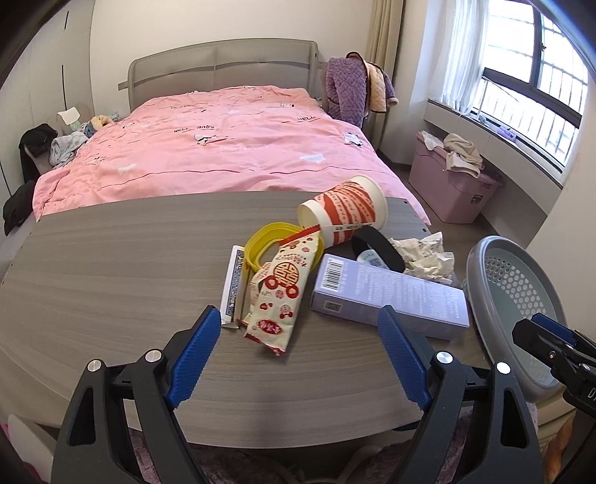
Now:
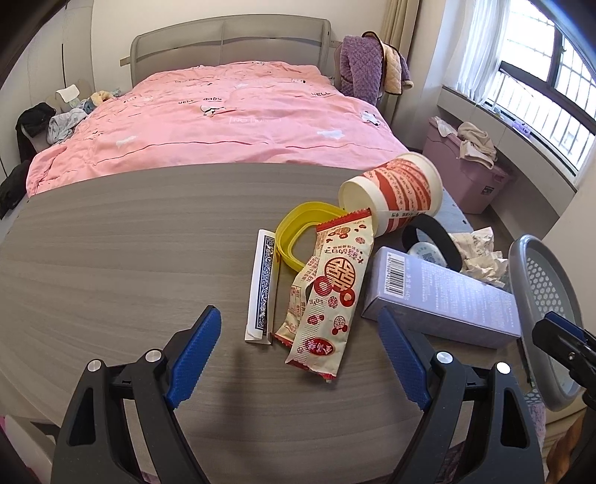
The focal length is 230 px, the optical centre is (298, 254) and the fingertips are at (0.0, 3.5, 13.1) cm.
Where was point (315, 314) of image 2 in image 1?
[265, 302]
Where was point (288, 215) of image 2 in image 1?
[256, 234]
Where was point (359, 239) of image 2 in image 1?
[305, 248]
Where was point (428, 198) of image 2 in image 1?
[372, 212]
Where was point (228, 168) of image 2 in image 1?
[215, 197]
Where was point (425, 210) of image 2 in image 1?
[371, 223]
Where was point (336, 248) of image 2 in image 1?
[285, 256]
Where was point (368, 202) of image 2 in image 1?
[316, 220]
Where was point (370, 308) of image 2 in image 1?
[314, 302]
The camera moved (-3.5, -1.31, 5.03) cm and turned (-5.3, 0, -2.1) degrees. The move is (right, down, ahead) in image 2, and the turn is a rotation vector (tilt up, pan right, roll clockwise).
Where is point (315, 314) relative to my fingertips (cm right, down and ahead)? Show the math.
Match in image 1: (265, 302)
Lens distortion: small
With the camera's turn undone = (265, 302) rotated by (5.3, 0, 2.1) degrees = (264, 279)
Shift in x = 264 − 315 = -51 px
Pixels from centre = 264 − 298 = -34 px
Depth = (focal length × move right − pixels from centre × move ahead) / shift = (230 × (-3.5) − (-34) × 5.03) / (-51) = (-805 − (-171.02)) / (-51) = -633.98 / (-51) = 12.4 cm
Right of the camera = (x − centre x) × depth / focal length = (315 − 298) × 12.4 / 230 = 0.9 cm
Down from the camera = (y − centre y) × depth / focal length = (314 − 254) × 12.4 / 230 = 3.2 cm
From the fingertips = (right, down, depth) − fingertips = (0.9, 3.2, 12.4) − (0.0, 3.5, 13.1) = (0.9, -0.3, -0.7) cm
Is that point where the fingertips would close? yes
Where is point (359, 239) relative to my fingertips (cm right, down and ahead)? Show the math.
Match in image 1: (305, 248)
Lens distortion: small
With the camera's turn undone = (305, 248) rotated by (5.3, 0, 2.1) degrees = (306, 227)
Shift in x = 306 − 359 = -53 px
Pixels from centre = 306 − 298 = 8 px
Depth = (focal length × move right − pixels from centre × move ahead) / shift = (230 × (-3.5) − 8 × 5.03) / (-53) = (-805 − 40.24) / (-53) = -845.24 / (-53) = 15.9 cm
Right of the camera = (x − centre x) × depth / focal length = (359 − 298) × 15.9 / 230 = 4.2 cm
Down from the camera = (y − centre y) × depth / focal length = (239 − 254) × 15.9 / 230 = -1.0 cm
From the fingertips = (right, down, depth) − fingertips = (4.2, -1.0, 15.9) − (0.0, 3.5, 13.1) = (4.2, -4.5, 2.8) cm
Is that point where the fingertips would close? no
